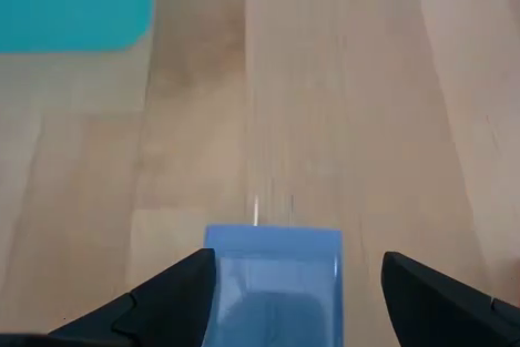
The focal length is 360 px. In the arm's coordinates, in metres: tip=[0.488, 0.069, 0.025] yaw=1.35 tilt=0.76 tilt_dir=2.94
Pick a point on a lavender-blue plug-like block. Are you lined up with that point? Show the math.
Lavender-blue plug-like block: at (272, 299)
Where the gripper would land if lowered vertically: (297, 265)
Offset right in the picture ~ -0.008 m
Offset up in the picture ~ -0.011 m
Picture right, in the arm's axes = (cos(yaw), sin(yaw)) = (cos(1.35), sin(1.35)) = (0.219, 0.976)
Picture up, in the arm's axes = (-sin(yaw), cos(yaw)) = (-0.976, 0.219)
Move = offset right * picture right + offset up * picture up = -0.008 * (0.219, 0.976) + (-0.011) * (-0.976, 0.219) = (0.009, -0.010) m
Target = tip + move = (0.488, 0.069) + (0.009, -0.010) = (0.497, 0.059) m
Distance to move = sqrt(0.009**2 + (-0.010)**2) = 0.013 m
Lined up (within 0.02 m)? 0.013 < 0.02, so yes
